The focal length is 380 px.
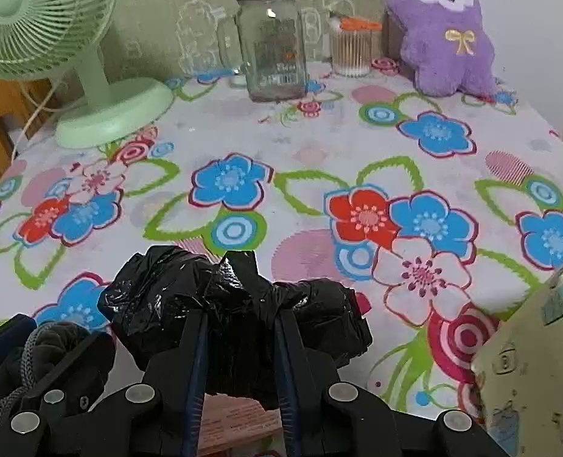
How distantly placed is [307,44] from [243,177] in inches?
11.74

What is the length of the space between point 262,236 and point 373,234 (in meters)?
0.082

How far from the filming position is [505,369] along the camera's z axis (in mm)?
142

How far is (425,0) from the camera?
38.5 cm

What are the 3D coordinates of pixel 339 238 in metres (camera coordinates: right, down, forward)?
(0.042, 0.007, 0.269)

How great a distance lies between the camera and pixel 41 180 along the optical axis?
1.207ft

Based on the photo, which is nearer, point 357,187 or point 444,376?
point 444,376

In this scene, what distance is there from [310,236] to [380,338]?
94 mm

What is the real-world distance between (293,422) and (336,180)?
259mm

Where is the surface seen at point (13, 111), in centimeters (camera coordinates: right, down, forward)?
(-45.2, -20.3, 49.9)

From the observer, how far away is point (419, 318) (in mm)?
217

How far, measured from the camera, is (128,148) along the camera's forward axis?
394 millimetres

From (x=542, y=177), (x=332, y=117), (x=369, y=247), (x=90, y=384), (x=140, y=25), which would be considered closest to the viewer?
(x=90, y=384)

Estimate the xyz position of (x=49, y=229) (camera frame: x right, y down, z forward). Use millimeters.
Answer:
(-217, 1, 305)

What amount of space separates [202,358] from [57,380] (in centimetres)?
5.3

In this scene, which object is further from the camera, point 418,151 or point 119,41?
point 119,41

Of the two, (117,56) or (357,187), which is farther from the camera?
(117,56)

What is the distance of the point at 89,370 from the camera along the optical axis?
0.111m

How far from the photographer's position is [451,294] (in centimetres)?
22.5

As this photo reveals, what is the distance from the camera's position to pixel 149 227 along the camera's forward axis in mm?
295

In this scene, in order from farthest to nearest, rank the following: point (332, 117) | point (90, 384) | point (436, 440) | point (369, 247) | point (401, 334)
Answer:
point (332, 117) > point (369, 247) > point (401, 334) > point (90, 384) > point (436, 440)

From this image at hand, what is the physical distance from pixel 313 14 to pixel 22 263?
1.615 feet

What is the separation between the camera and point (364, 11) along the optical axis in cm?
48.5
